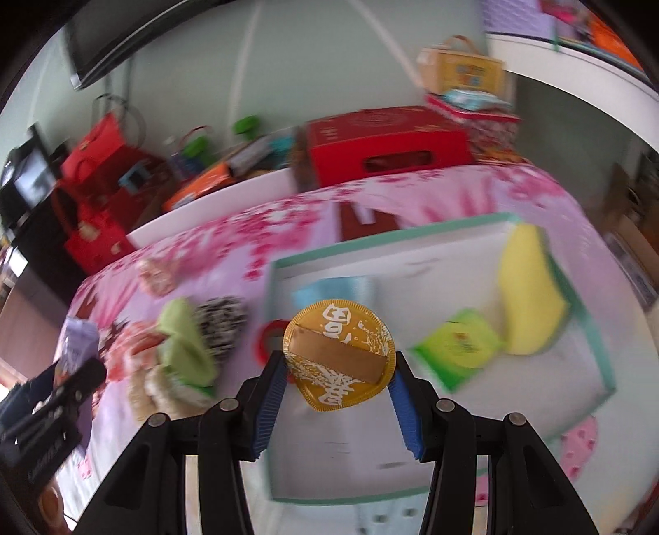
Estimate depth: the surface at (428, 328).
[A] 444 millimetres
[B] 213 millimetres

[B]

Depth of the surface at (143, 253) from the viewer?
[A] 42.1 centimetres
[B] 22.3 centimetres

[A]

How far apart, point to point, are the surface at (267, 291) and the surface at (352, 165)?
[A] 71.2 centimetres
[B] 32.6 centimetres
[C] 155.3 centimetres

[B]

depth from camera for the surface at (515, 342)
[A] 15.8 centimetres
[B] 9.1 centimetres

[A]

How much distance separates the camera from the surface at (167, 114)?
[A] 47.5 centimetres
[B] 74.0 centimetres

[A]

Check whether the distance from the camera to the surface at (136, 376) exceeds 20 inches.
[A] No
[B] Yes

[A]

